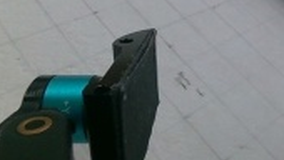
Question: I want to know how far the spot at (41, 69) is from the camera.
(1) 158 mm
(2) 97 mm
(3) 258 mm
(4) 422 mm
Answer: (1) 158 mm

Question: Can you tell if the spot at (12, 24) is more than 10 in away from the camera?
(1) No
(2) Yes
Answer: (1) No

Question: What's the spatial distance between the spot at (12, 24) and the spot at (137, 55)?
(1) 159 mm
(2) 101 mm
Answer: (2) 101 mm

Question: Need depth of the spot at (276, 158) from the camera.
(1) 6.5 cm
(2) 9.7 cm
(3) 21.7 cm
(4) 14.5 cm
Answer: (4) 14.5 cm

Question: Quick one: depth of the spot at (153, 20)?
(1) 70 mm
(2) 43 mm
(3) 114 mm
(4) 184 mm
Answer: (4) 184 mm

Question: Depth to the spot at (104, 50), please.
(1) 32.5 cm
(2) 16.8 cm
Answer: (2) 16.8 cm

